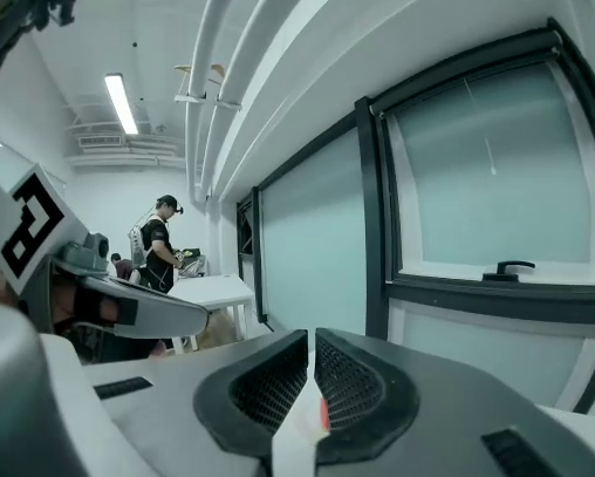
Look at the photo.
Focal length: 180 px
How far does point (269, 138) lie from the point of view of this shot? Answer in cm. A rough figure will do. Approximately 110 cm.
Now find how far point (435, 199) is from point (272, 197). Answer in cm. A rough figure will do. It's about 152 cm.
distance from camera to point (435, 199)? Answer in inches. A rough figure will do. 22 in.
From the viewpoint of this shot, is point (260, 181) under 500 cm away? Yes.
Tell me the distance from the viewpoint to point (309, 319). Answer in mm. About 1273 mm.
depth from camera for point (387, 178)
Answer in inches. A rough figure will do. It's 26 in away.
